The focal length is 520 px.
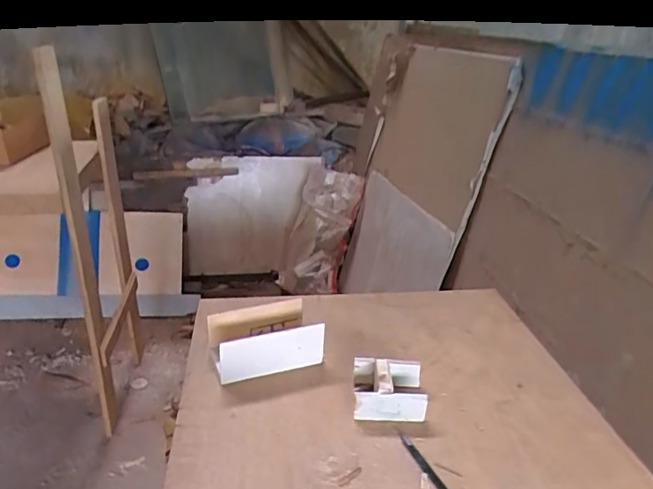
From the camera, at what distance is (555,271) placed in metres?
1.046

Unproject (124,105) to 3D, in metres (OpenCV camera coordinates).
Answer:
(-1.016, -0.702, 2.598)

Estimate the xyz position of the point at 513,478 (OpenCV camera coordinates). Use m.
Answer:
(0.199, 0.249, 0.551)

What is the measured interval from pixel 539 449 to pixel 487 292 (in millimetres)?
343

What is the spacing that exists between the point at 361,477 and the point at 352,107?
239.9 centimetres

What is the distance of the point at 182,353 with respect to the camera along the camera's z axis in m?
1.952

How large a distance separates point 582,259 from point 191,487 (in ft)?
2.587

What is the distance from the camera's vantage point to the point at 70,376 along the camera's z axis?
1.803 m

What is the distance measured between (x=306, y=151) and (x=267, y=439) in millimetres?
2138

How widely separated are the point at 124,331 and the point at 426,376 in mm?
1473

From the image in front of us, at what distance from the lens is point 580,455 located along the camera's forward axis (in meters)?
0.581

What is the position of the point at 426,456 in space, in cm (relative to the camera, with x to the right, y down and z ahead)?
(11.2, 23.7, 57.8)

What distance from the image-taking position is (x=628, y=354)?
33.74 inches

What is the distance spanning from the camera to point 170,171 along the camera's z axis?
86.15 inches

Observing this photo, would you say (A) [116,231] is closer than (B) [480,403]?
No

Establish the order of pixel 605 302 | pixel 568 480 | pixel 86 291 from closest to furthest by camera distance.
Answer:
pixel 568 480 < pixel 605 302 < pixel 86 291

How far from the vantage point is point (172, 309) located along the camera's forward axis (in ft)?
7.095

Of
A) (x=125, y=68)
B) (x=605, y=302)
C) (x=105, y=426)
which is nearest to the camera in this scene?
(x=605, y=302)

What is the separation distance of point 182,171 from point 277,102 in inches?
23.59

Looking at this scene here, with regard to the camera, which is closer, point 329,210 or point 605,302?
point 605,302

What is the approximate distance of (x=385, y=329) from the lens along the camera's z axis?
32.47 inches

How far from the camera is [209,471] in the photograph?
1.801 feet

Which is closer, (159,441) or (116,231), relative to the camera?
(159,441)
